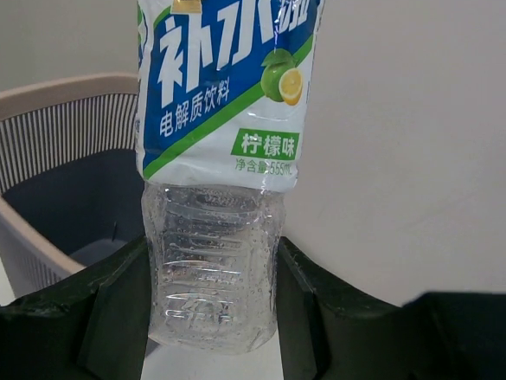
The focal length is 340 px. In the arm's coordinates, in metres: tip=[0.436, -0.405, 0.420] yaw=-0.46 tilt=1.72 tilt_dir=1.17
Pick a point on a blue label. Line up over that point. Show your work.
Blue label: at (208, 54)
Spot straight below the gripper: (215, 242)
Gap right in the image ≈ -0.028 m
Gap up in the image ≈ 0.006 m
Image right, in the arm's axes = (cos(yaw), sin(yaw)) = (cos(-0.46), sin(-0.46)) = (0.896, -0.444)
Image up, in the arm's axes = (-sin(yaw), cos(yaw)) = (0.444, 0.896)
Move = gap right × image right + gap up × image up = -0.028 × (0.896, -0.444) + 0.006 × (0.444, 0.896) = (-0.022, 0.018) m
Goal = tip + move = (0.436, -0.405) + (-0.022, 0.018) = (0.414, -0.387) m
Distance to move = √((-0.022)² + 0.018²) = 0.028 m
Lined up already (within 0.02 m)? 0.028 ≥ 0.02, so no
